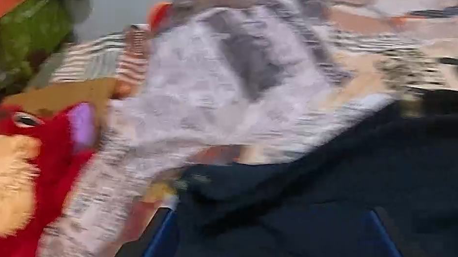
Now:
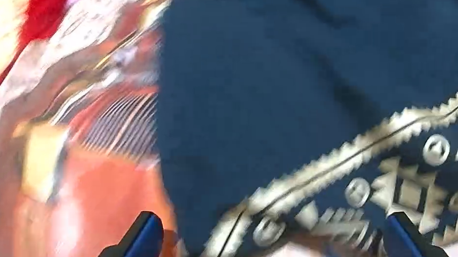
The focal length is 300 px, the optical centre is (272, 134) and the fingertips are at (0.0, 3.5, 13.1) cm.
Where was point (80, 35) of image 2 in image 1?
[95, 218]
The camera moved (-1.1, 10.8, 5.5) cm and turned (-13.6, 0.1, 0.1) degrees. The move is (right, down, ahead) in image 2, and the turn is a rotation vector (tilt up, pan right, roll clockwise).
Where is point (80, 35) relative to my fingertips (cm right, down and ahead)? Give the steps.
In image 1: (95, 218)
Lens distortion: too large to triangulate
Depth ≈ 20.6 cm
Right of the camera ≈ -16.2 cm
Down from the camera ≈ -8.4 cm
From the fingertips = (right, down, depth) - fingertips = (-16.2, -8.4, 20.6) - (0.0, 3.5, 13.1) = (-16.2, -11.9, 7.5) cm
Between the fingers? no
